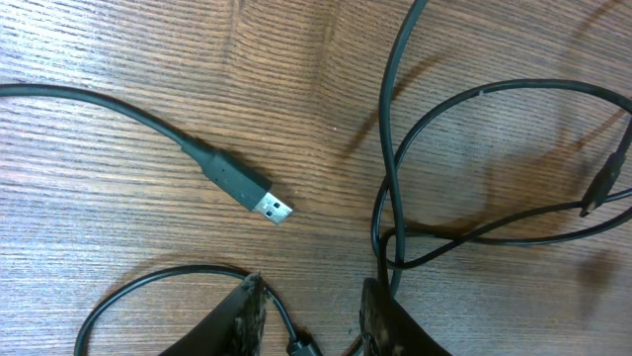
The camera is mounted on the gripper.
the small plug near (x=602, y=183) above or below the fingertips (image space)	above
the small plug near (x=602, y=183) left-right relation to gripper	right
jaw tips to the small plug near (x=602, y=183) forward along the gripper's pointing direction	8 cm
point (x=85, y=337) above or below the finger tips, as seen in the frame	below
